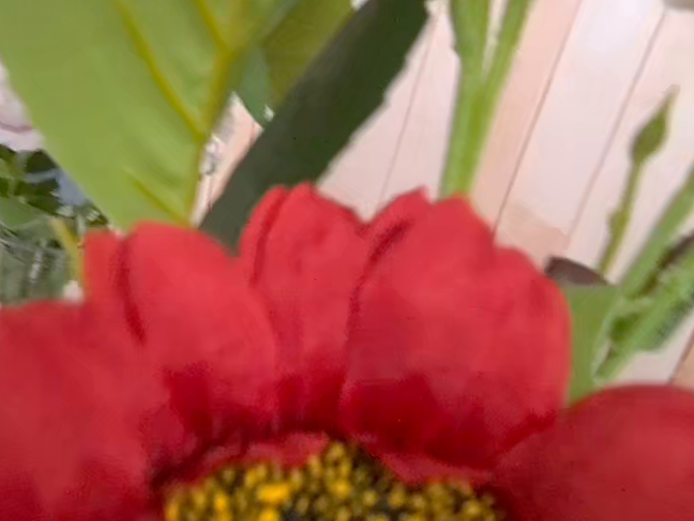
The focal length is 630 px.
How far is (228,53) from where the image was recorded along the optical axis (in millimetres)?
108

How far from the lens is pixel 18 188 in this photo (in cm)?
26.4

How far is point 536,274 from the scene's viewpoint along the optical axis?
0.262ft

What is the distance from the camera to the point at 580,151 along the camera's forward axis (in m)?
0.638

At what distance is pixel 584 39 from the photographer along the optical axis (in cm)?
62.1

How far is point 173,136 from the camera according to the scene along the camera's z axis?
0.360 feet

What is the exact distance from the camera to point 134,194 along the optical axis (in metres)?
0.110

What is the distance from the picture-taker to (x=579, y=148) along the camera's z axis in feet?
2.095
